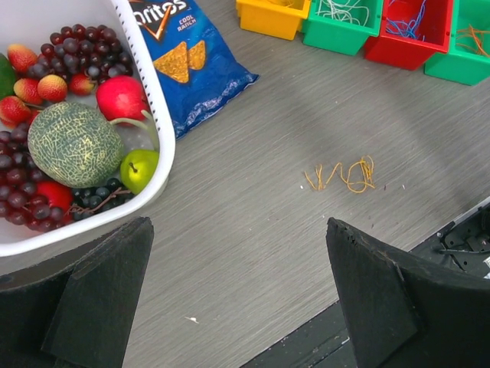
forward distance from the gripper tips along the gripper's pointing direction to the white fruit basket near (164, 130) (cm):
20
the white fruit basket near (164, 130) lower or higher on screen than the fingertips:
higher
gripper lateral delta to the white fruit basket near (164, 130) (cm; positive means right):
-9
